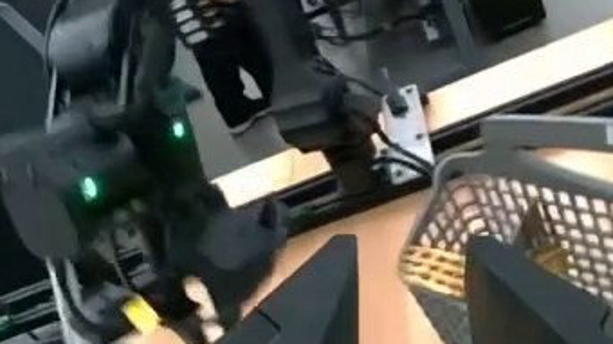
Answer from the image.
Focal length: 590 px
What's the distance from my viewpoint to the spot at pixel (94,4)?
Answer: 391 millimetres
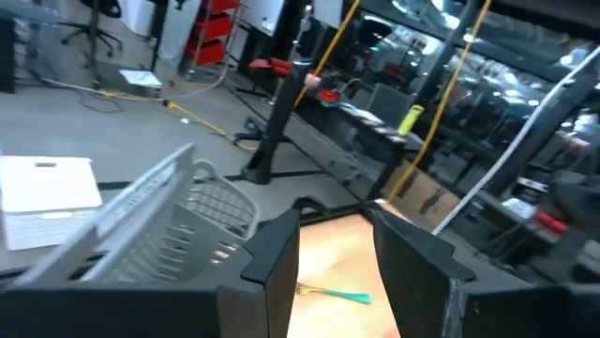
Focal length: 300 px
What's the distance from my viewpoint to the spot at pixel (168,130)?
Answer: 2572 millimetres
